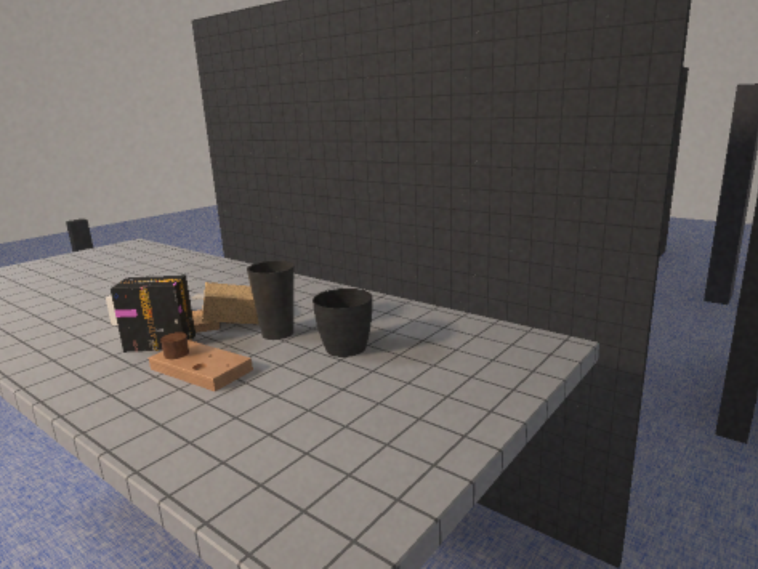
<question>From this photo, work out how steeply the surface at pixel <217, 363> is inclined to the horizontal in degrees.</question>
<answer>roughly 0 degrees</answer>
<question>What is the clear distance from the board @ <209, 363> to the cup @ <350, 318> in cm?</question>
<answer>roughly 9.6 cm</answer>
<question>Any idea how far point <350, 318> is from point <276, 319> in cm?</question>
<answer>roughly 14.0 cm</answer>
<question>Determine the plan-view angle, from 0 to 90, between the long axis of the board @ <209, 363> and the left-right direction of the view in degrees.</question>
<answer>roughly 33 degrees</answer>
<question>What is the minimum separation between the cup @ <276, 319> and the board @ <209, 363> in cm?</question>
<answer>roughly 8.0 cm</answer>
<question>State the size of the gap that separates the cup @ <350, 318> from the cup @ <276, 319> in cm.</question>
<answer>roughly 5.3 cm</answer>
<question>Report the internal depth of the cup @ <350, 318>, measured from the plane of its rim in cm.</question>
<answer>roughly 7.4 cm</answer>
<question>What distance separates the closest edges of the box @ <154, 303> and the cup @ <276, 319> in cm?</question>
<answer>roughly 9.3 cm</answer>
